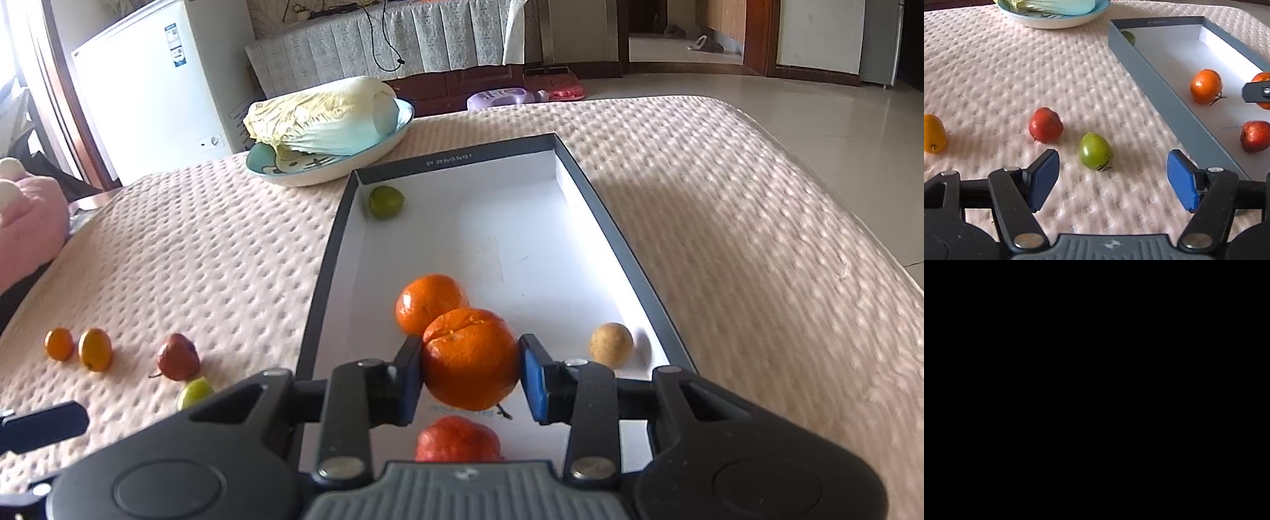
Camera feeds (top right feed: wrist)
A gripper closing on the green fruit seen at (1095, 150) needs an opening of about 1 in.
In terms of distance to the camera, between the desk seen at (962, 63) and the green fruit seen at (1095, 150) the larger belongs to the desk.
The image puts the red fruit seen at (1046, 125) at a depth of 10 in.
